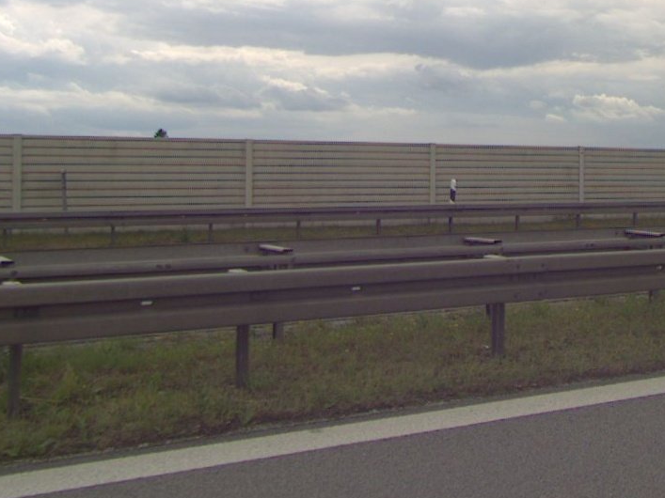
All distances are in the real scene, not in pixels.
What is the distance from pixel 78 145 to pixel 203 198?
116 inches

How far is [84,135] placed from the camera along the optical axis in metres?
19.8

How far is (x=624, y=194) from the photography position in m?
24.3

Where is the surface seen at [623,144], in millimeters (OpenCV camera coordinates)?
(8538, -2941, 26544)

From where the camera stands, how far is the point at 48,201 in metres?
19.6

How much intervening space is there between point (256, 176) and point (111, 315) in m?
16.5

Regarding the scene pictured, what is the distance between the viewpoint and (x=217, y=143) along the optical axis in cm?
2103

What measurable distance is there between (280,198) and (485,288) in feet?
51.7

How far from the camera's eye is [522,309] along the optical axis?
26.2 feet

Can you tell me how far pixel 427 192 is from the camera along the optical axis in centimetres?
2360

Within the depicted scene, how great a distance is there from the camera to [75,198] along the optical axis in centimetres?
1981

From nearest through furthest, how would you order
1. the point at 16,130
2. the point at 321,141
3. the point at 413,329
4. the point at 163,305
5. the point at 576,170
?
the point at 163,305 → the point at 413,329 → the point at 16,130 → the point at 321,141 → the point at 576,170

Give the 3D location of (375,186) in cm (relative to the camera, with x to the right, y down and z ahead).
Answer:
(111, -150, 2293)

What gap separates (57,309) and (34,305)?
0.13m

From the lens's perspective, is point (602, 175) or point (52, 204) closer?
point (52, 204)

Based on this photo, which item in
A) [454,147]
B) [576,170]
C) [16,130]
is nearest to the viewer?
[16,130]

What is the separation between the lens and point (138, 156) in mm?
20256

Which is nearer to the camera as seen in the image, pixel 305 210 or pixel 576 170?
pixel 305 210

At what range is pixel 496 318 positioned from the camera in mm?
7836

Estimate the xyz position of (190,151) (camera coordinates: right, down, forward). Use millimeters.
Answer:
(-3139, -2105, 20786)

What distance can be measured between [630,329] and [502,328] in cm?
110

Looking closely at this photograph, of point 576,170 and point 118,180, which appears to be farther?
point 576,170

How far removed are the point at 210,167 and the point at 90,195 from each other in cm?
267
